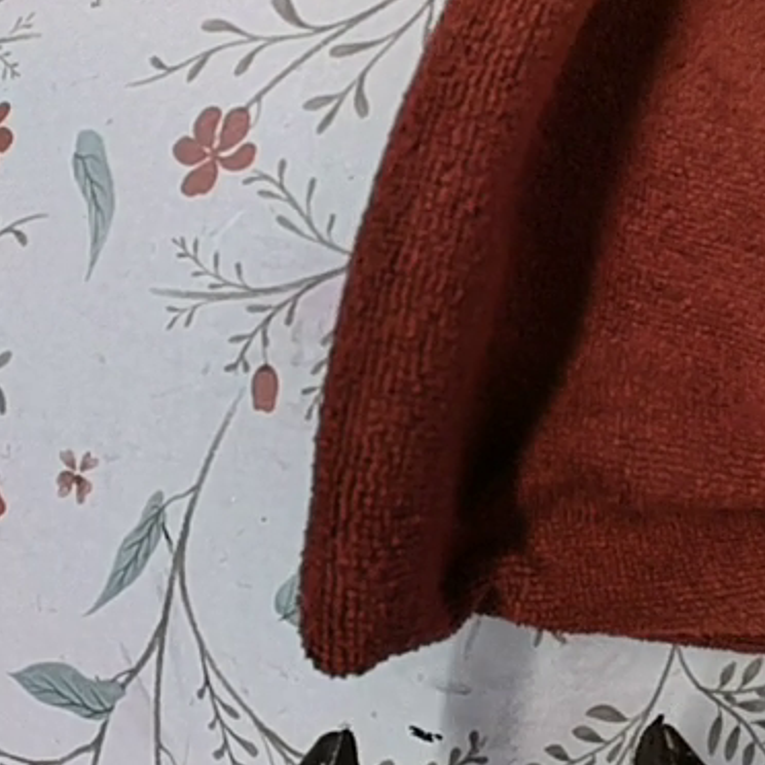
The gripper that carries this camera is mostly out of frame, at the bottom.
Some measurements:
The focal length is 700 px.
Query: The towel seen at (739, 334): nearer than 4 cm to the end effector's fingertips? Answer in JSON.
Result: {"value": false}
